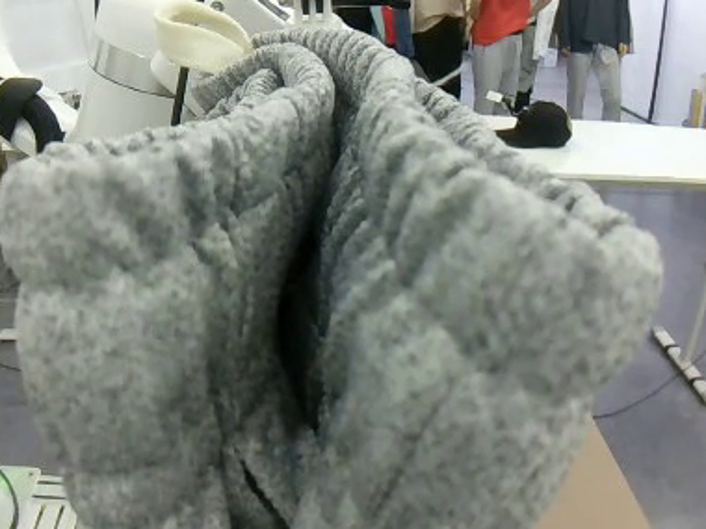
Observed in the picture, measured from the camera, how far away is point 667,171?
1.80 meters

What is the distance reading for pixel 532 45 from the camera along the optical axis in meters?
3.96

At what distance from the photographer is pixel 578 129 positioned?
215.6 cm

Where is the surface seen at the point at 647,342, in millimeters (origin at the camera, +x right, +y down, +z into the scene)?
(1187, 311, 2533)

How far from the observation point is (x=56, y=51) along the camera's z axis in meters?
2.44

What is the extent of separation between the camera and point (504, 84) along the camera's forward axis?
3891mm

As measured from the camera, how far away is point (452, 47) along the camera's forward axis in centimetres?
415.2

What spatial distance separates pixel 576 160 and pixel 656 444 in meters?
0.96

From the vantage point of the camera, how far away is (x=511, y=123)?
6.538 feet

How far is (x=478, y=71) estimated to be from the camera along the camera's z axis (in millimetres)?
3910

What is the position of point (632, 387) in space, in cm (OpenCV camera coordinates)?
(101.6, 44.1, 227.9)

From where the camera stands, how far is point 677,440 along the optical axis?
78.86 inches

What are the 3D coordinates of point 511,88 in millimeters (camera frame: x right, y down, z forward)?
(960, -1061, 3900)
